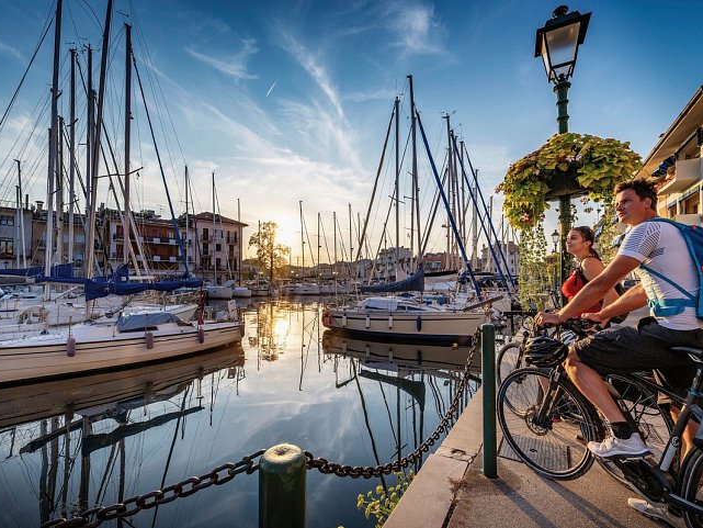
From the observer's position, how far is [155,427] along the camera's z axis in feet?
25.3

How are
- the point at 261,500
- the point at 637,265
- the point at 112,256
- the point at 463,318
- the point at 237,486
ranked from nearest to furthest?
the point at 261,500
the point at 637,265
the point at 237,486
the point at 463,318
the point at 112,256

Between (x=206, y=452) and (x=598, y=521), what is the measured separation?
6206 millimetres

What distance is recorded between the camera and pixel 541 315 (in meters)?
2.74

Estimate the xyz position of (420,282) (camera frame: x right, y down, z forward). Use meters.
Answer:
(3.16, 0.87, 17.44)

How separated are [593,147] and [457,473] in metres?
3.64

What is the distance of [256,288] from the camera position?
53.2 meters

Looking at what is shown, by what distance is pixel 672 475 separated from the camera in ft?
7.49

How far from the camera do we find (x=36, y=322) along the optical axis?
14600 mm

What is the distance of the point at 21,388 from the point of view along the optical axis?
32.3 ft

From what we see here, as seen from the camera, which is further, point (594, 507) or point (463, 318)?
point (463, 318)

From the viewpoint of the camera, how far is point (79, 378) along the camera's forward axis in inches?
425

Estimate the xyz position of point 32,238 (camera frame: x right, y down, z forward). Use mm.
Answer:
(-37066, -2893, 42362)

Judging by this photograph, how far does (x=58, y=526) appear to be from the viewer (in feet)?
5.00

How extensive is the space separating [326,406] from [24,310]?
548 inches

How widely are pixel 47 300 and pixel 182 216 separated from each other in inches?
1765

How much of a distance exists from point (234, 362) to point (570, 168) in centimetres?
1223

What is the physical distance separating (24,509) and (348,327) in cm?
1429

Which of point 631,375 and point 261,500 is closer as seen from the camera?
point 261,500

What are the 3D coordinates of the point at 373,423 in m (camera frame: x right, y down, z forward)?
(0.46, 3.43, 8.09)

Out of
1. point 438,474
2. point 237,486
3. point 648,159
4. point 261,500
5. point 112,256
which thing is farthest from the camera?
point 112,256

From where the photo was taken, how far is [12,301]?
1899cm

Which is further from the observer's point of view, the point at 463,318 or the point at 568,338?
the point at 463,318
